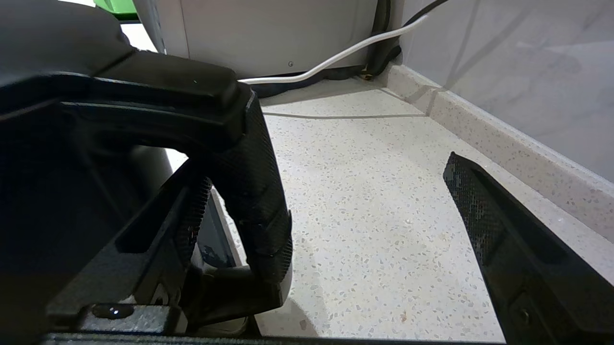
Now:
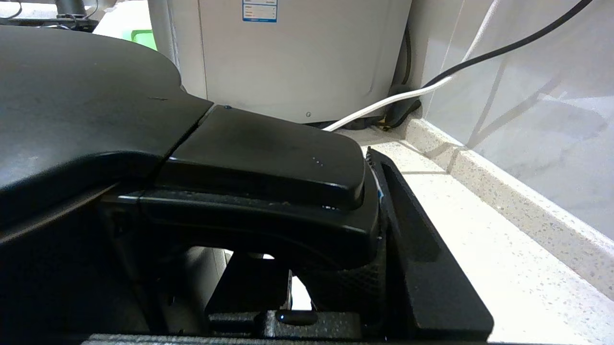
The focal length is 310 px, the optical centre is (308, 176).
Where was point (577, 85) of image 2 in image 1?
[544, 14]
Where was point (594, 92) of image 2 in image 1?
[559, 19]
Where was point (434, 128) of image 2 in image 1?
[414, 72]
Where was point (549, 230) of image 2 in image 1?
[517, 157]
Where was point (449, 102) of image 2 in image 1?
[427, 45]
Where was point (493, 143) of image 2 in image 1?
[468, 81]
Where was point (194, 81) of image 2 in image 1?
[173, 29]
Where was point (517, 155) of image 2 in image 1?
[491, 91]
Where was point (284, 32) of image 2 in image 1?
out of view
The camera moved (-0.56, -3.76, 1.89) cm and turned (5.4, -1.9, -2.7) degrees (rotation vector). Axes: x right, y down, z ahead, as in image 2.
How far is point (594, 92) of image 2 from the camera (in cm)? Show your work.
Match in image 1: (559, 19)
Lens distortion: small
Corrected for the turn = (559, 19) rotated by (-5.4, 1.9, 2.7) degrees = (572, 62)
Parallax in y = 62 − 92 = -30 px
Pixels from centre = 62 − 176 = -114 px
Depth = (focal length × move down − pixels from centre × move ahead) / parallax = (310 × (-3.76) − (-114) × 1.89) / (-30) = (-1165.6 − (-215.46)) / (-30) = -950.14 / (-30) = 31.7 cm
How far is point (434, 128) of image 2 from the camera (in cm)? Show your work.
Match in image 1: (414, 72)
Lens distortion: small
Corrected for the turn = (414, 72) rotated by (-5.4, 1.9, 2.7) degrees = (427, 108)
Parallax in y = 108 − 128 = -20 px
Pixels from centre = 108 − 176 = -68 px
Depth = (focal length × move down − pixels from centre × move ahead) / parallax = (310 × (-3.76) − (-68) × 1.89) / (-20) = (-1165.6 − (-128.52)) / (-20) = -1037.08 / (-20) = 51.9 cm
